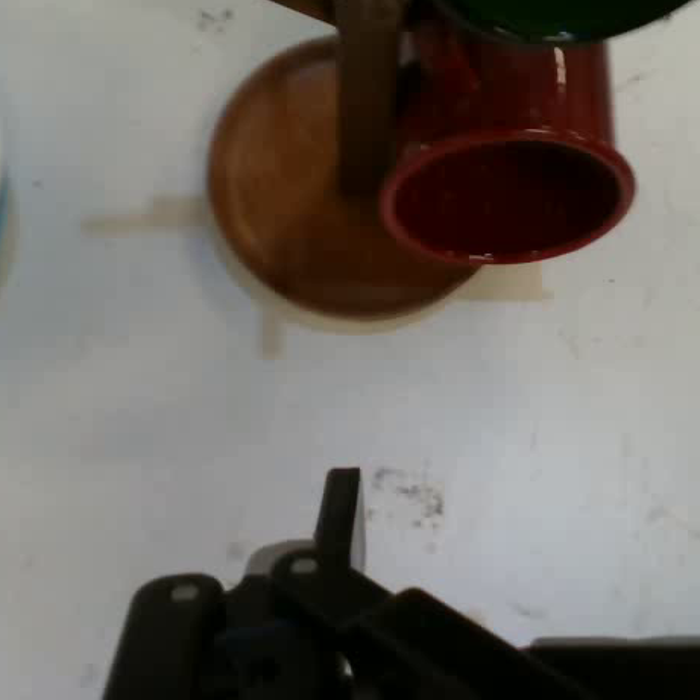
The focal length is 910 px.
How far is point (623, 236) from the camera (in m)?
0.455
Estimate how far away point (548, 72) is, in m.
0.341
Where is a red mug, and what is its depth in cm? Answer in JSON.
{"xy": [509, 175], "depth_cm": 41.5}
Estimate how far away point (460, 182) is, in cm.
41.1
